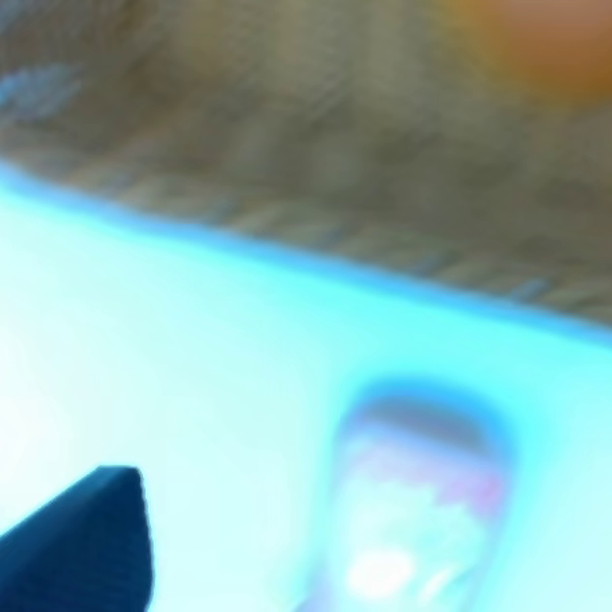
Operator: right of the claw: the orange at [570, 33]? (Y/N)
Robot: Y.
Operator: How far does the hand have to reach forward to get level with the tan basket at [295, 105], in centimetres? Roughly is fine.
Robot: 15
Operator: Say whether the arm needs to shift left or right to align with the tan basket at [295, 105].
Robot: left
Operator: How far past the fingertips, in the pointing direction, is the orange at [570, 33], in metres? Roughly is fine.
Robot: 0.13
